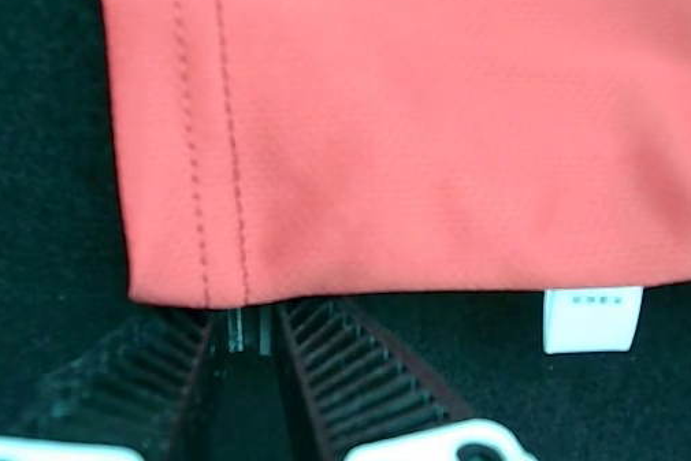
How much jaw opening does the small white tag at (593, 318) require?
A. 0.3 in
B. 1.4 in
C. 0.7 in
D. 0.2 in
C
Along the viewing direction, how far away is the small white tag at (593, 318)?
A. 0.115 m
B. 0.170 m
A
